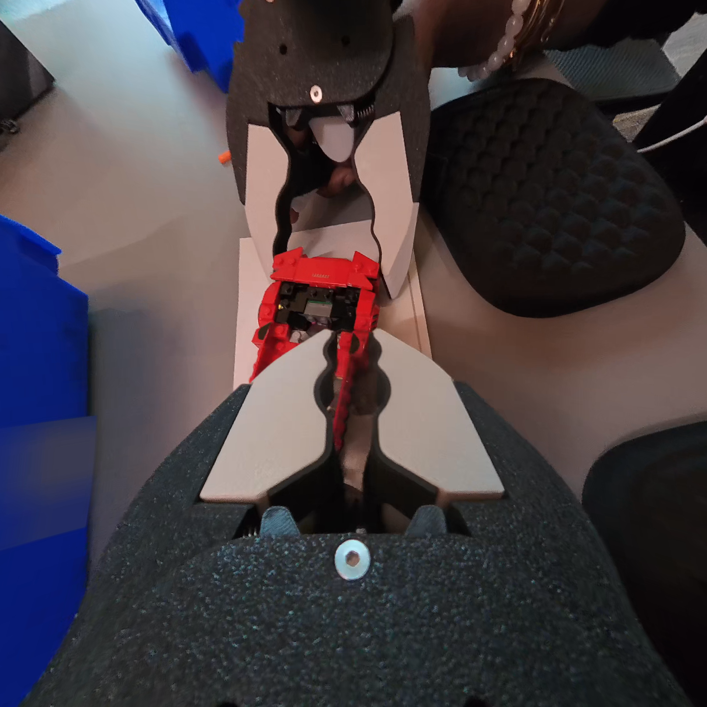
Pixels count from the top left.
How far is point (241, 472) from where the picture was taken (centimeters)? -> 6.8 cm, roughly.
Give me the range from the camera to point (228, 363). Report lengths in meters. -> 0.199 m.
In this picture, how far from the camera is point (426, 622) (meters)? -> Roughly 0.043 m.
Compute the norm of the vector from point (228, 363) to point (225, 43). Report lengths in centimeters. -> Approximately 28.9 cm.
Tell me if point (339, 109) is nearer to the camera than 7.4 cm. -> No
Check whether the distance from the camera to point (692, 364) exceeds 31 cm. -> No
